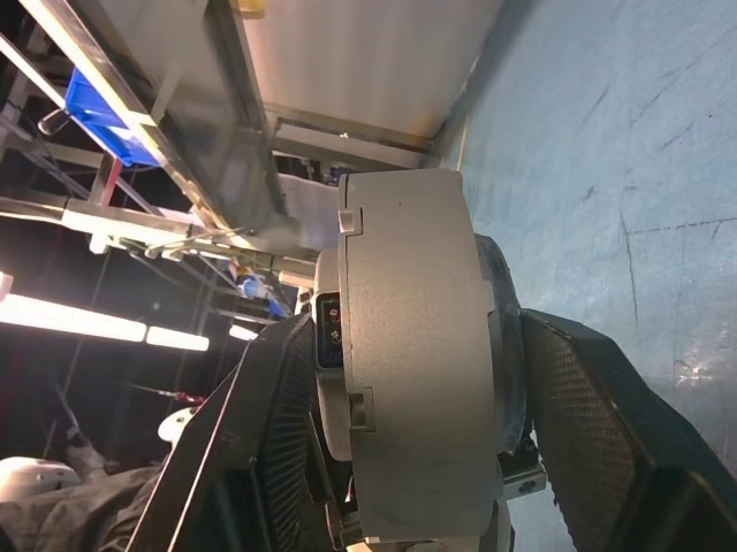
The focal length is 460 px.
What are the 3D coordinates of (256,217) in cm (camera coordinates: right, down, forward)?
(-23.7, -13.1, 100.2)

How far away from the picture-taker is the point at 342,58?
897 mm

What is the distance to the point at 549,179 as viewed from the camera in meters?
0.355

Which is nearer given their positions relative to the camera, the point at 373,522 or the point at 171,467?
the point at 171,467

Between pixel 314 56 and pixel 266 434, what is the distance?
0.966m

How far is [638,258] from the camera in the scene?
22.3 cm

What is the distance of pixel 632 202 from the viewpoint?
23.7cm

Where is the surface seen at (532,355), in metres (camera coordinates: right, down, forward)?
(0.034, 0.016, 0.092)

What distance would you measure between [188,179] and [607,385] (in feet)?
2.265

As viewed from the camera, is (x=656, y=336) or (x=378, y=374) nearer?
(x=378, y=374)

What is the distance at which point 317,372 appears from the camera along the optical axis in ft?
0.312

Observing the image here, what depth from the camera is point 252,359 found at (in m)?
0.078

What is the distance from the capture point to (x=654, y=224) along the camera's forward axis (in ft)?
0.711

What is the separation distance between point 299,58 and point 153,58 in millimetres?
513

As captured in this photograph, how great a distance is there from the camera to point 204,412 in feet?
0.230

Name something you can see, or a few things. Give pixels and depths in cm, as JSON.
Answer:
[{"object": "housing", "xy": [415, 346], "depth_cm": 8.6}]

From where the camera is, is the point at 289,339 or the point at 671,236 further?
the point at 671,236
